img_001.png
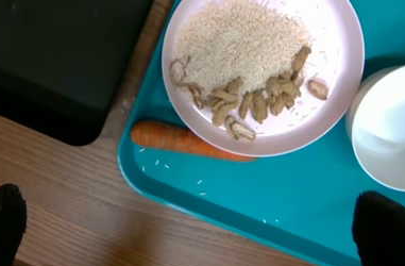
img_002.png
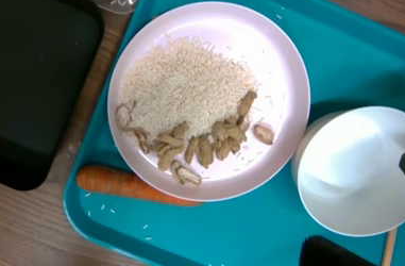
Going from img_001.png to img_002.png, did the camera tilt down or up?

up

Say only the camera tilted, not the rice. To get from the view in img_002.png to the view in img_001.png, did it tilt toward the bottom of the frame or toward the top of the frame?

toward the bottom of the frame

